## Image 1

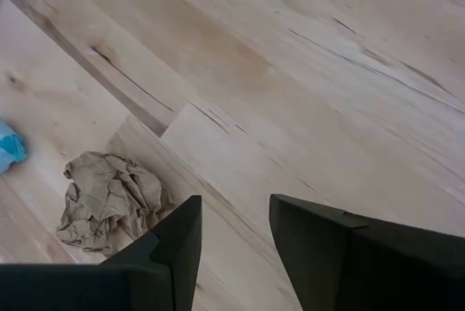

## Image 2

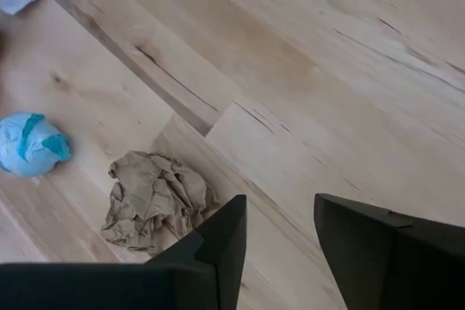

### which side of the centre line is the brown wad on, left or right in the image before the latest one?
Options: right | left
left

